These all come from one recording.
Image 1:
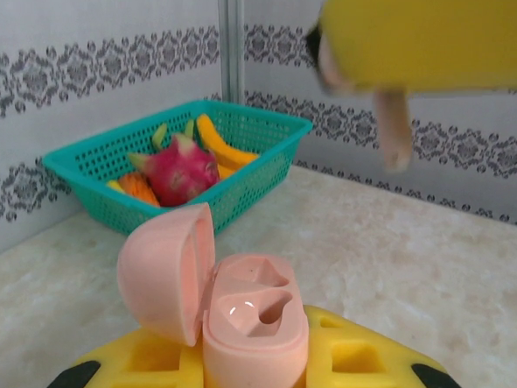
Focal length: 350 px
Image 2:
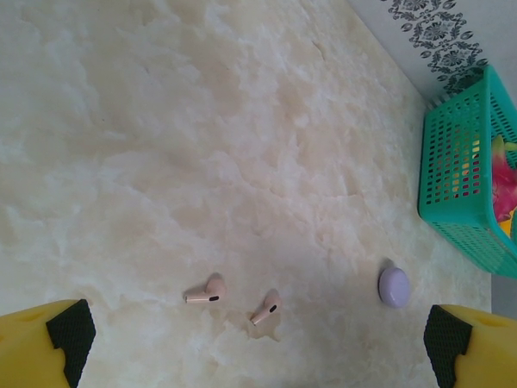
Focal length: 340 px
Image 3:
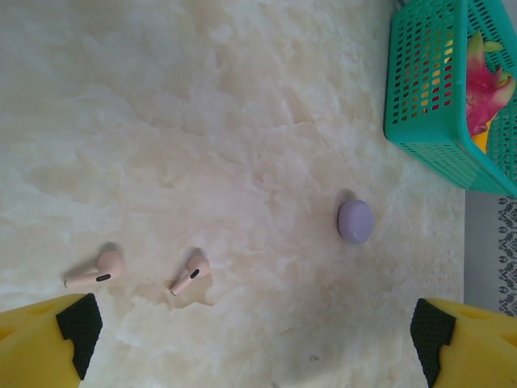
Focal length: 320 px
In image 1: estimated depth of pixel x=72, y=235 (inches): 19.1
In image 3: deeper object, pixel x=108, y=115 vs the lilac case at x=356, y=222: lilac case at x=356, y=222
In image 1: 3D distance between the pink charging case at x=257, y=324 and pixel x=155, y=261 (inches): 1.1
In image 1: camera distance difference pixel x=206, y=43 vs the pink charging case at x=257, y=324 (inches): 23.8
